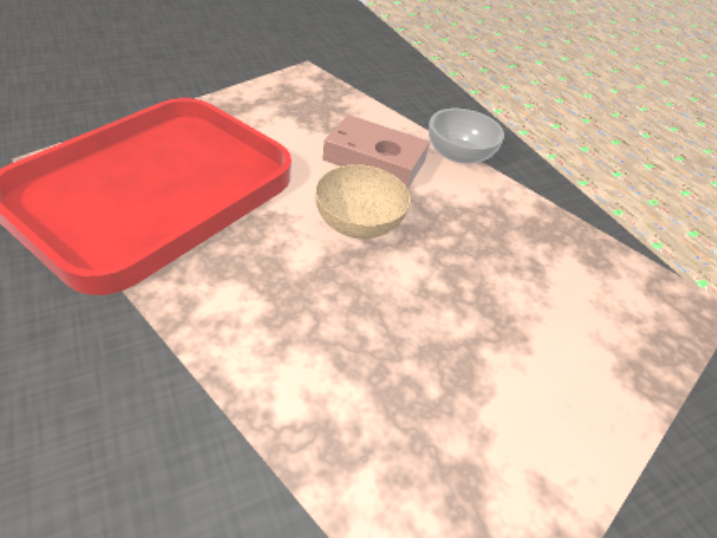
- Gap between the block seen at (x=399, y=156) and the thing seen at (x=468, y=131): 7 millimeters
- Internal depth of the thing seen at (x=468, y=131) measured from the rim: 32 millimeters
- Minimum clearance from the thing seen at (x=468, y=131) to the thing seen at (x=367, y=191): 107 millimeters
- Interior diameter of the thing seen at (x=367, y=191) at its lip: 95 millimeters
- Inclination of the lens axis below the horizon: 46°
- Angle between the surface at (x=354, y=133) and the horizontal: 0°
